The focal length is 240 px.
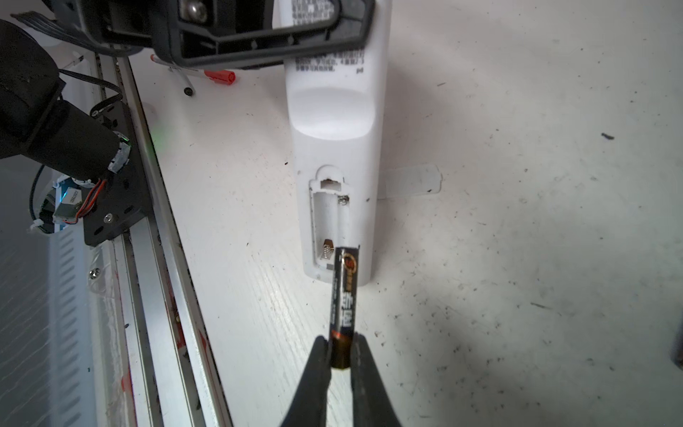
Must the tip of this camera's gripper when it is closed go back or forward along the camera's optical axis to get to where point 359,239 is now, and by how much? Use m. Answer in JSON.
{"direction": "forward", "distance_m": 0.050}

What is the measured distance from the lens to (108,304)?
21.7cm

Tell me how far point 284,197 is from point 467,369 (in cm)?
18.0

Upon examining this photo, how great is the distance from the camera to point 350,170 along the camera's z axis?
0.409 ft

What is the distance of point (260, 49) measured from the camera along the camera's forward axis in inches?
3.95

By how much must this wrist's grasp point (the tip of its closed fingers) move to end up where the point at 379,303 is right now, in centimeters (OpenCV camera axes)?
(2.9, 1.1, 7.4)

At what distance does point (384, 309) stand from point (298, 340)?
0.065 metres

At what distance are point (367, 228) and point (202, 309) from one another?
15.6cm

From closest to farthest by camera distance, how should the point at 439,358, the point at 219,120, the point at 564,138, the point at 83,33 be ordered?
the point at 83,33 < the point at 439,358 < the point at 564,138 < the point at 219,120

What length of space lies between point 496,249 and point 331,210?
11.8 centimetres

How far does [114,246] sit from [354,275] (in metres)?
0.280

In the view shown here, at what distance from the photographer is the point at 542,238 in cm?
16.1

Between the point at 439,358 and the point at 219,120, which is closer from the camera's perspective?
the point at 439,358

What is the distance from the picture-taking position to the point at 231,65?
0.107 metres

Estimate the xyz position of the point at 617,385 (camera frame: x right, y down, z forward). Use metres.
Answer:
(0.148, 0.088, 0.128)

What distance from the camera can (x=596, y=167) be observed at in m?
0.170

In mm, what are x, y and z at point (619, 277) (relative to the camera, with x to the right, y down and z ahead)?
(168, 38, 144)

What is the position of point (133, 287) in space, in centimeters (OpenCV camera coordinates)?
(-19.3, 6.8, 22.2)

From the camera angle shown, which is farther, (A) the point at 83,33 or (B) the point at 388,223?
(B) the point at 388,223

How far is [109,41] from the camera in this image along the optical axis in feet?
0.299

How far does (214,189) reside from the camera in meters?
0.244

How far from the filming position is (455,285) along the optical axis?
0.533 feet

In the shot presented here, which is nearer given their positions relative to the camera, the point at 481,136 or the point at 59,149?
the point at 481,136

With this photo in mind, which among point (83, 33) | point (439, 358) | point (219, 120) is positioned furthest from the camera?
point (219, 120)

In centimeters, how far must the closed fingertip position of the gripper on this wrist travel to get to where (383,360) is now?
7.9

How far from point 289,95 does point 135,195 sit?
23.6cm

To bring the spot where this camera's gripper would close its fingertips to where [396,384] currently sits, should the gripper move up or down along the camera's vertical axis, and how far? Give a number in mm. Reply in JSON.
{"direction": "down", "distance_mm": 51}
